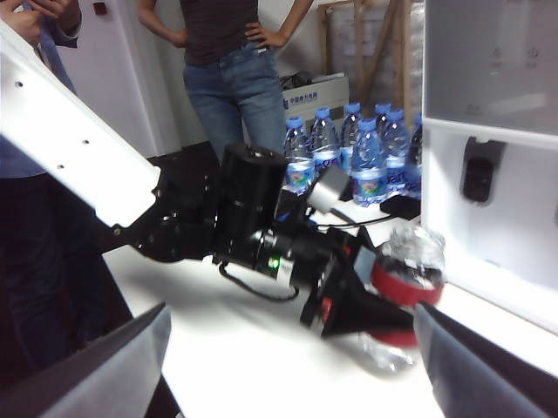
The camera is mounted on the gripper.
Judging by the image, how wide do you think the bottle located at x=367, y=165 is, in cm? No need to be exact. 6
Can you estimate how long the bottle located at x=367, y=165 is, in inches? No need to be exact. 6
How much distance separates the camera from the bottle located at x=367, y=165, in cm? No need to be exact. 76
